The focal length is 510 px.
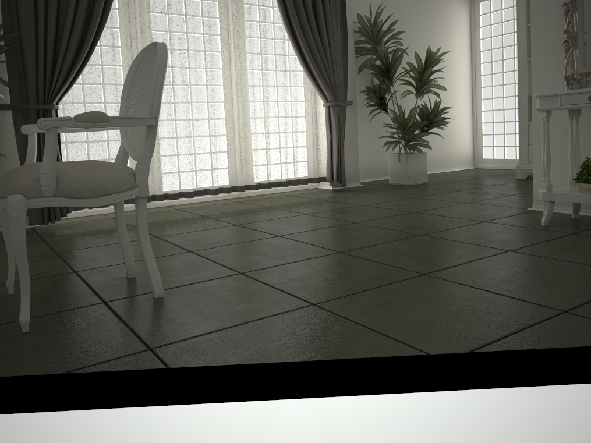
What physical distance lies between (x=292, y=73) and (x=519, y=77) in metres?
2.58

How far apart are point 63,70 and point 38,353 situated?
2847 mm

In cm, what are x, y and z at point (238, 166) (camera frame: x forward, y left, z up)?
(499, 56, 54)

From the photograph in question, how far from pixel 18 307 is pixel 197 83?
3044 millimetres

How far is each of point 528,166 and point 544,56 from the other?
7.96 ft

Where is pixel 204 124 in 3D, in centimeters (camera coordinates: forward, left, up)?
(479, 86, 92)

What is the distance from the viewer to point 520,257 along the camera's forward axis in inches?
97.0

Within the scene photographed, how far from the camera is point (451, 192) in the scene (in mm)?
4905

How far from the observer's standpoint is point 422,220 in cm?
355

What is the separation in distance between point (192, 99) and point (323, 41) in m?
1.51

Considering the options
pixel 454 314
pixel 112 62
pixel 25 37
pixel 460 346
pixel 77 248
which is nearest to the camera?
pixel 460 346

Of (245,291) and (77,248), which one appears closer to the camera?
(245,291)

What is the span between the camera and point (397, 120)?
5.67 meters

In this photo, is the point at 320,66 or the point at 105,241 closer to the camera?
the point at 105,241

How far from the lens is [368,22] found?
5848 mm

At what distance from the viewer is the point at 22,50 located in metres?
3.71

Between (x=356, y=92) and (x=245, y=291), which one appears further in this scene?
(x=356, y=92)

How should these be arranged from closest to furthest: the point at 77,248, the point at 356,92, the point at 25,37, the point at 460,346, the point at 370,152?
the point at 460,346, the point at 77,248, the point at 25,37, the point at 356,92, the point at 370,152

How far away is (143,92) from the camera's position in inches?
87.0

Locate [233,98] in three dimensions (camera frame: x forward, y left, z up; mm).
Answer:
(4920, 602, 1194)

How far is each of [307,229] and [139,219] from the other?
1.53 meters

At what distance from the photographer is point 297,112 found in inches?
211

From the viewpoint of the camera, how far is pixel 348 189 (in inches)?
222
